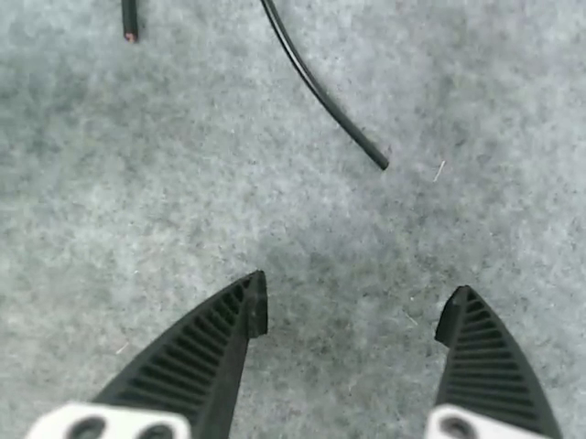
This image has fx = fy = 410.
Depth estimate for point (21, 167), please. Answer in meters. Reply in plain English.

Roughly 0.122 m from the viewpoint.

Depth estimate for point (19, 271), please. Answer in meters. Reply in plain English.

Roughly 0.121 m from the viewpoint.

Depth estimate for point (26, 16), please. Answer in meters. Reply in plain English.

Roughly 0.123 m from the viewpoint.

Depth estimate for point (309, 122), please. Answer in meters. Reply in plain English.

Roughly 0.135 m from the viewpoint.

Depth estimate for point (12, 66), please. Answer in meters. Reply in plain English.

Roughly 0.122 m from the viewpoint.

